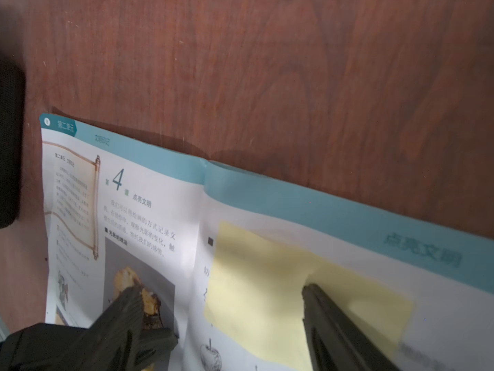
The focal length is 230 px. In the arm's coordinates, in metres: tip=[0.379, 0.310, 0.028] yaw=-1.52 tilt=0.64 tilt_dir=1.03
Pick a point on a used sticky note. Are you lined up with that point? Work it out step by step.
Used sticky note: at (260, 279)
Going straight down, the gripper lands at: (249, 276)
Offset right in the image ≈ 0.006 m
Offset up in the image ≈ 0.001 m
Image right, in the arm's axes = (cos(yaw), sin(yaw)) = (cos(-1.52), sin(-1.52)) = (0.051, -0.999)
Image up, in the arm's axes = (-sin(yaw), cos(yaw)) = (0.999, 0.051)
Move = offset right * image right + offset up * image up = 0.006 * (0.051, -0.999) + 0.001 * (0.999, 0.051) = (0.001, -0.006) m
New position = tip + move = (0.379, 0.310) + (0.001, -0.006) = (0.380, 0.304) m
Distance to move = sqrt(0.001^2 + (-0.006)^2) = 0.006 m
Lined up (within 0.02 m)? 0.006 < 0.02, so yes
